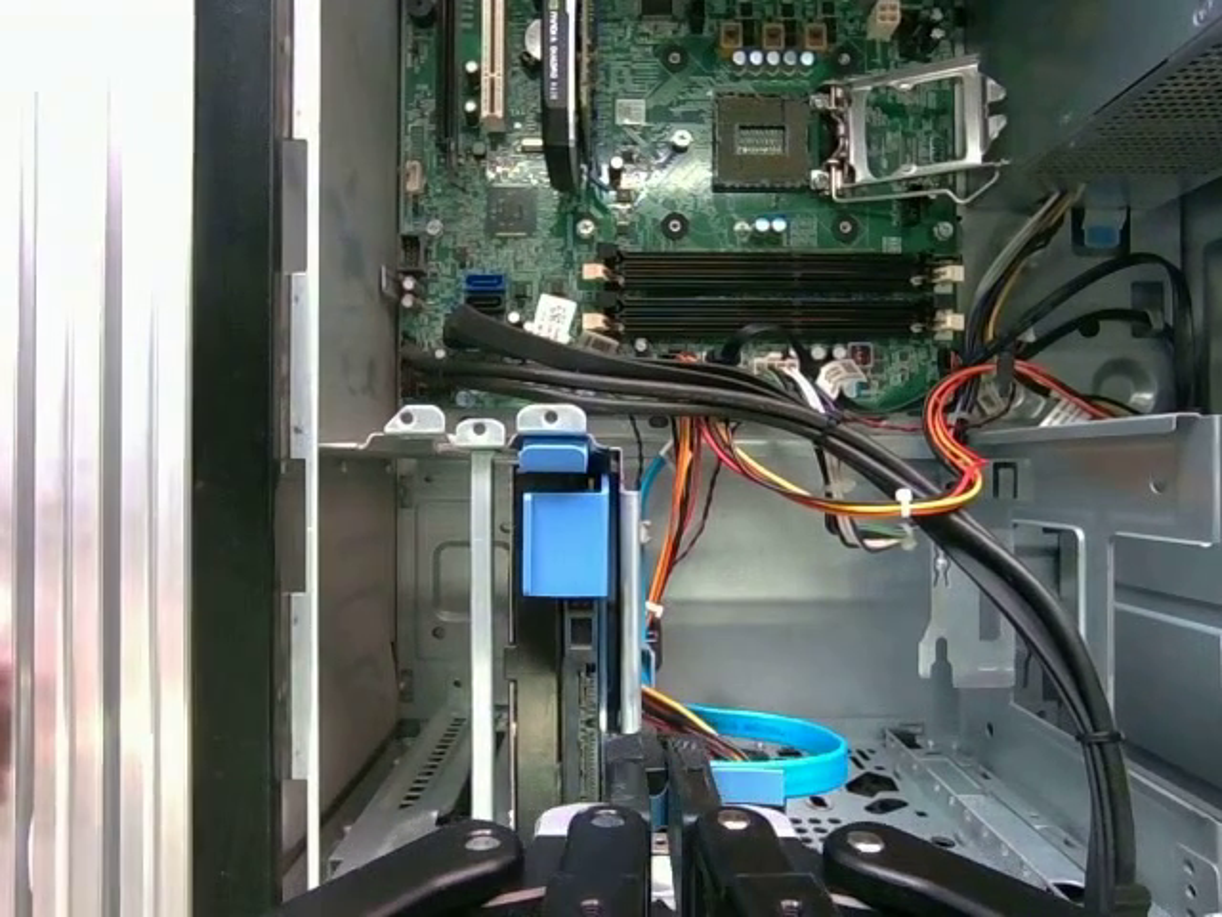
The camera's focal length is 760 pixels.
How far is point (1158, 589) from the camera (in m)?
0.271
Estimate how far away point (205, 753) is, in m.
0.172
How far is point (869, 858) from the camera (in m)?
0.100
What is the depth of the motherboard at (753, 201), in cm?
33.6
